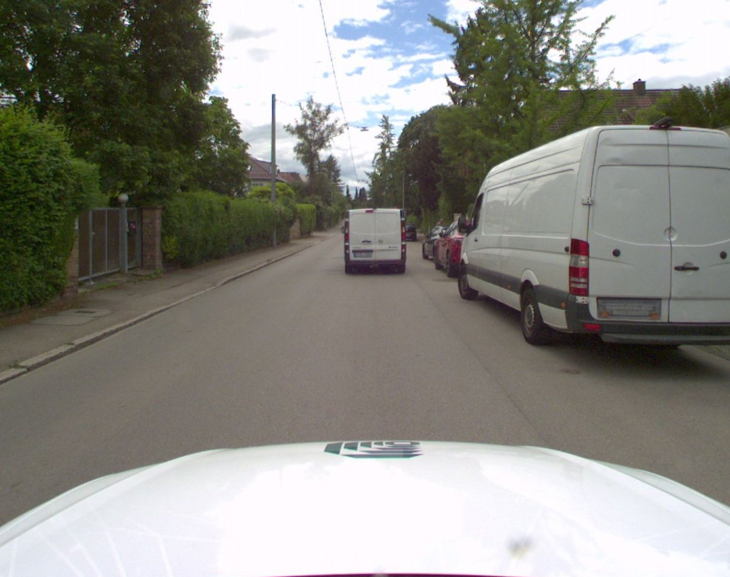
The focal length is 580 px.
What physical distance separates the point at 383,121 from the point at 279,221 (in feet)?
81.0

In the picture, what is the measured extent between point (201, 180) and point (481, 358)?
33.3m

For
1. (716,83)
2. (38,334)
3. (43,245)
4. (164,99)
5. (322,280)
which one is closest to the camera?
(38,334)

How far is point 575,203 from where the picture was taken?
242 inches

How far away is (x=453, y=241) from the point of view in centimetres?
1611

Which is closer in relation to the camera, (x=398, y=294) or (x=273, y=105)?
(x=398, y=294)

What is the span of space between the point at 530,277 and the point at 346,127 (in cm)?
6991

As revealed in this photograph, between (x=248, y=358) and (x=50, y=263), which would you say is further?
(x=50, y=263)

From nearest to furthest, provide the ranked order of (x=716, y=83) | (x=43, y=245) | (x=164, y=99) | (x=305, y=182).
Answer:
(x=43, y=245) < (x=164, y=99) < (x=716, y=83) < (x=305, y=182)

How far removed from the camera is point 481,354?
6.91 m

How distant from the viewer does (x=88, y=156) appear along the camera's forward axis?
13.3m

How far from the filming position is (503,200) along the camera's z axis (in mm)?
9054

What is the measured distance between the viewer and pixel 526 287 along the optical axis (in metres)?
7.82

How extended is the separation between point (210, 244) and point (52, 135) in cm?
1065

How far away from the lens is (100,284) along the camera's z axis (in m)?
12.9

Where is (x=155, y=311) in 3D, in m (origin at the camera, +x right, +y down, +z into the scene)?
(-3.85, 0.39, 10.75)

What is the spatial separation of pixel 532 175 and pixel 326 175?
72.2 metres

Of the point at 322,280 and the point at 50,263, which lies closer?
the point at 50,263

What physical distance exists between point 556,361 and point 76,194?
8925 mm

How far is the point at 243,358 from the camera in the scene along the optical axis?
22.4ft

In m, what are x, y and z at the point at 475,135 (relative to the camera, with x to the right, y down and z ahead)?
(4.47, -6.19, 23.35)

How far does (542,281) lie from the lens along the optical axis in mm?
7062

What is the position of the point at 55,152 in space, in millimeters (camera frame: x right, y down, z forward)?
(-5404, -2344, 9913)
